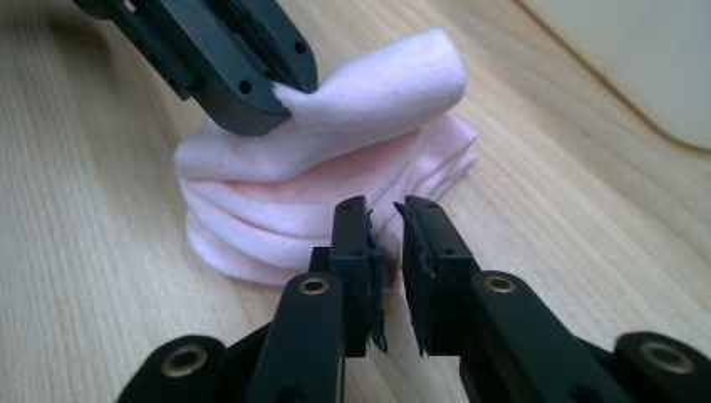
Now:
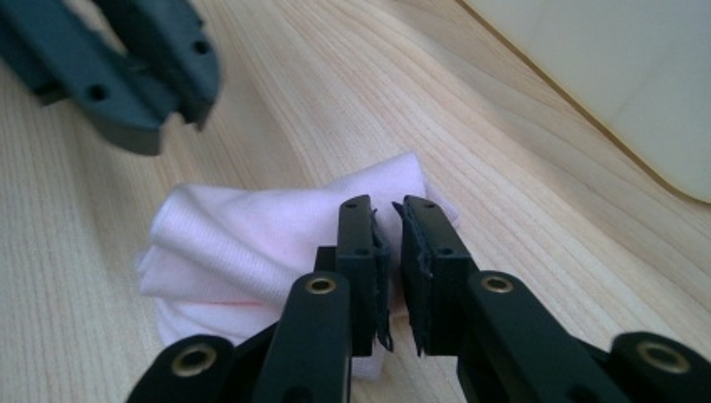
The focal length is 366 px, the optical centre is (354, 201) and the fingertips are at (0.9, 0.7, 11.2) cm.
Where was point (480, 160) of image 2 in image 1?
[478, 106]
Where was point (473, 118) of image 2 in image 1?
[471, 65]
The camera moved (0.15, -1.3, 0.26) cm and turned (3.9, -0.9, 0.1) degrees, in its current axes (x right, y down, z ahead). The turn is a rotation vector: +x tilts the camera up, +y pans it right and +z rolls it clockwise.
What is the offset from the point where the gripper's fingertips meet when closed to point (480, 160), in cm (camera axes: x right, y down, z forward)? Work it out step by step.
In image 1: (478, 106)
Lens distortion: small
Without the rotation = (478, 106) rotated by (-3.9, 0.9, -0.1) degrees = (482, 132)
Disparity in y = 132 − 160 = -28 px
Pixels from centre = 132 − 201 = -69 px
Depth = (focal length × move down − pixels from centre × move ahead) / disparity = (366 × (-1.3) − (-69) × 0.26) / (-28) = (-475.8 − (-17.94)) / (-28) = -457.86 / (-28) = 16.4 cm
Right of the camera = (x − centre x) × depth / focal length = (480 − 354) × 16.4 / 366 = 5.6 cm
Down from the camera = (y − centre y) × depth / focal length = (160 − 201) × 16.4 / 366 = -1.8 cm
From the fingertips = (right, down, depth) − fingertips = (5.6, -1.8, 16.4) − (0.9, 0.7, 11.2) = (4.7, -2.5, 5.2) cm
Is that point where the fingertips would close? no
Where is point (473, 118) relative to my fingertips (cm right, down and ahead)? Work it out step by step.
In image 1: (471, 65)
Lens distortion: small
Without the rotation = (471, 65) rotated by (-3.9, 0.9, -0.1) degrees = (474, 92)
Disparity in y = 92 − 118 = -26 px
Pixels from centre = 92 − 201 = -109 px
Depth = (focal length × move down − pixels from centre × move ahead) / disparity = (366 × (-1.3) − (-109) × 0.26) / (-26) = (-475.8 − (-28.34)) / (-26) = -447.46 / (-26) = 17.2 cm
Right of the camera = (x − centre x) × depth / focal length = (473 − 354) × 17.2 / 366 = 5.6 cm
Down from the camera = (y − centre y) × depth / focal length = (118 − 201) × 17.2 / 366 = -3.9 cm
From the fingertips = (right, down, depth) − fingertips = (5.6, -3.9, 17.2) − (0.9, 0.7, 11.2) = (4.7, -4.6, 6.0) cm
Is that point where the fingertips would close? no
